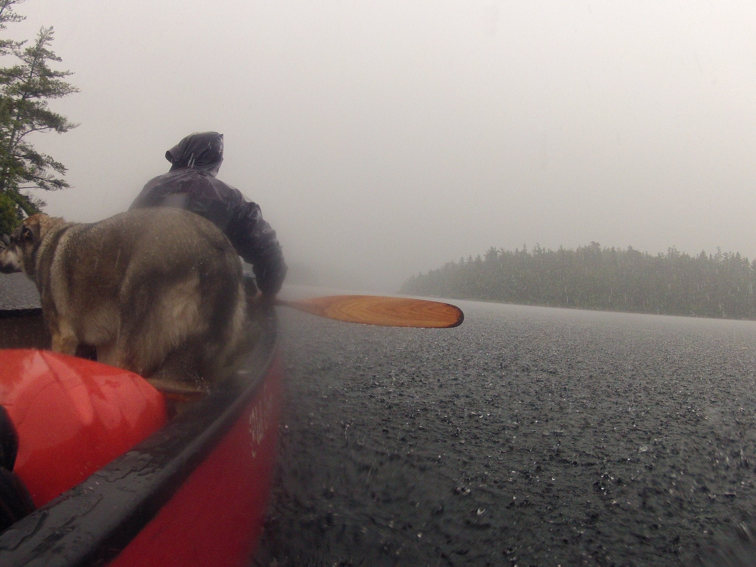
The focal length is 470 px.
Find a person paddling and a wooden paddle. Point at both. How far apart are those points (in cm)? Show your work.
Person paddling: at (217, 205), depth ≈ 176.4 cm
Wooden paddle: at (381, 310), depth ≈ 218.9 cm
Difference in the image plane ≈ 73.9 cm
Depth difference = 218.9 - 176.4 = 42.5 cm
Total distance = √(difference in the image plane² + depth difference²) = √(73.9² + 42.5²) = 85.2 cm
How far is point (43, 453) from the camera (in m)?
0.854
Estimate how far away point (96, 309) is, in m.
1.325
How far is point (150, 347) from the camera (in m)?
1.271
